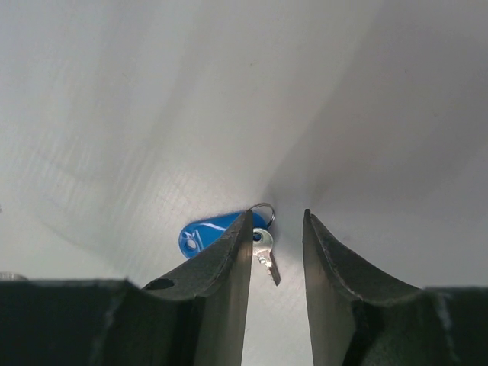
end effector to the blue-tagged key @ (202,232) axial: 0.6 centimeters.
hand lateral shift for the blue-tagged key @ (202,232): 3.8 centimeters to the left.
